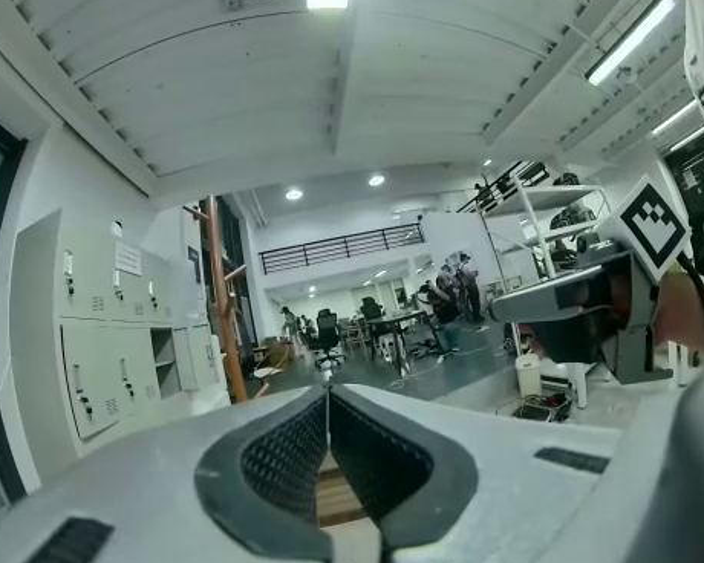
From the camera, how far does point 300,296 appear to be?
5516 mm

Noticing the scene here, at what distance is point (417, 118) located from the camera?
2089 millimetres

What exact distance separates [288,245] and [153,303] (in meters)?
4.262

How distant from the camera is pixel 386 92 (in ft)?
5.510

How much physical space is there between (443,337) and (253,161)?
3362 mm

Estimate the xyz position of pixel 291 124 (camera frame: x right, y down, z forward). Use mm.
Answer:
(-512, -1410, 1774)

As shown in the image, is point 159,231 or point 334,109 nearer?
point 334,109

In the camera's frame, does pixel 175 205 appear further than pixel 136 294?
Yes

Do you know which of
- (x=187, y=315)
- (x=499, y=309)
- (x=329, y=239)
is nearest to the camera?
(x=499, y=309)

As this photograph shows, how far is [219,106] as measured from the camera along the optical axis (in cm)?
132.4

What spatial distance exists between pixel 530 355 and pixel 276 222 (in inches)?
209.93

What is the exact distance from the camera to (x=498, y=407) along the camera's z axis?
195.4cm

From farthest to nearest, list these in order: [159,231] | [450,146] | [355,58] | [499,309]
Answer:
1. [450,146]
2. [159,231]
3. [355,58]
4. [499,309]

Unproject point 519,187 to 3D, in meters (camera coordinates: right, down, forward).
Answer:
(1.520, -0.818, 1.788)

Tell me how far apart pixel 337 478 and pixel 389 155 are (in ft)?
9.578

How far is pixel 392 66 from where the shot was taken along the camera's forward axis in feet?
4.660

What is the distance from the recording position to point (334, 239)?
554.2 cm

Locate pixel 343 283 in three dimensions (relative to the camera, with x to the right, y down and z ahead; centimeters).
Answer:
(-20.3, 5.7, 570.4)

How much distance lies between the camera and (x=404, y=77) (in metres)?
1.550

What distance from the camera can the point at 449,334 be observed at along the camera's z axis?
340.4 cm

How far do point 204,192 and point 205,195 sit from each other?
0.054 m

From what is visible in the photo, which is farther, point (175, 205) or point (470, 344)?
point (470, 344)

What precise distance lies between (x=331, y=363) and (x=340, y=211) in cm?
353.4
